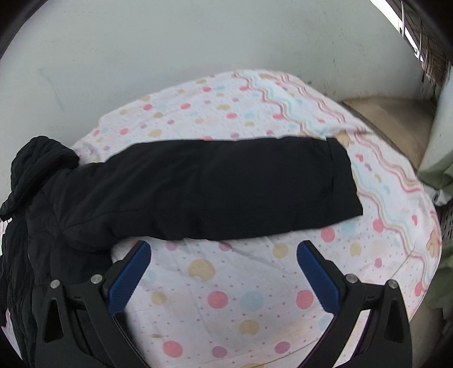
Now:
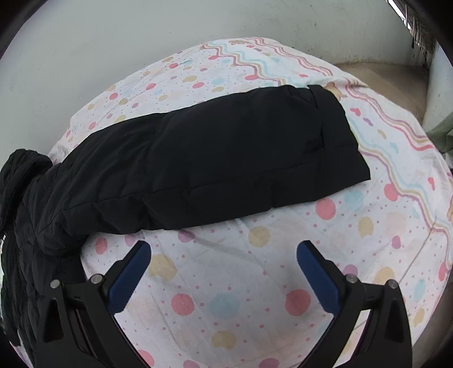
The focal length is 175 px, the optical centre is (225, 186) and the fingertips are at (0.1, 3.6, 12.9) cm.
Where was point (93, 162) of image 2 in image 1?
[143, 173]
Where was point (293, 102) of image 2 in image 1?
[315, 153]
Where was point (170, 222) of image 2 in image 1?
[215, 235]
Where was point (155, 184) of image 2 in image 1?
[210, 205]
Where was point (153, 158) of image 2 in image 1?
[205, 182]
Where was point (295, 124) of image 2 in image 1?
[314, 172]
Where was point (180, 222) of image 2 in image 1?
[224, 235]
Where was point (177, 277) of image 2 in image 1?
[215, 278]
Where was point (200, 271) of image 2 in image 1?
[235, 273]
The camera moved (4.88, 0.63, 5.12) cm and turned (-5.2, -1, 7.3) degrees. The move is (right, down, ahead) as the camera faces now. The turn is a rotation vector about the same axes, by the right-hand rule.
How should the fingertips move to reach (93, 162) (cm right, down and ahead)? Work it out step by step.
In image 1: (143, 173)
Lens distortion: too large to triangulate
Depth ≈ 16.5 cm
Right of the camera ≈ -15.9 cm
Down from the camera ≈ -2.9 cm
From the fingertips = (right, down, depth) - fingertips = (-15.9, -2.9, 16.5) - (0.1, 3.6, 12.9) = (-16.0, -6.5, 3.6) cm
Between the fingers? no
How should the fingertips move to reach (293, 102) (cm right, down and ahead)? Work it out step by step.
In image 1: (315, 153)
Lens distortion: too large to triangulate
Depth ≈ 15.1 cm
Right of the camera ≈ 6.9 cm
Down from the camera ≈ -8.5 cm
From the fingertips = (right, down, depth) - fingertips = (6.9, -8.5, 15.1) - (0.1, 3.6, 12.9) = (6.8, -12.1, 2.2) cm
Between the fingers? no
